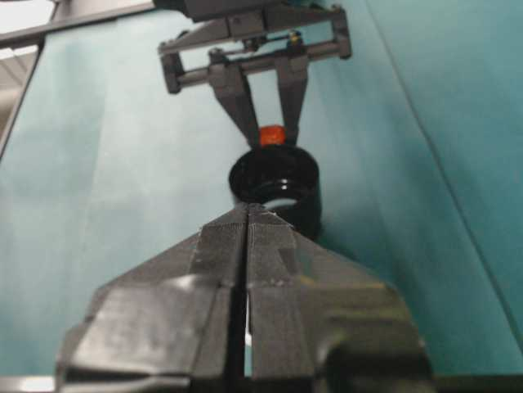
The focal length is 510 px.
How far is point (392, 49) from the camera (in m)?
0.60
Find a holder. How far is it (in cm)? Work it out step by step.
Location: (274, 184)
Edges: (238, 159), (320, 200)
Span in pixels = √((320 - 238)² + (200 - 159)²) = 92 px
Real span ≈ 7.4 cm
Depth = focal length × real span / span in pixels = 510 × 7.4 / 92 = 41.0 cm
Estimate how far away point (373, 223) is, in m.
0.44
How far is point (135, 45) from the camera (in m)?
0.71
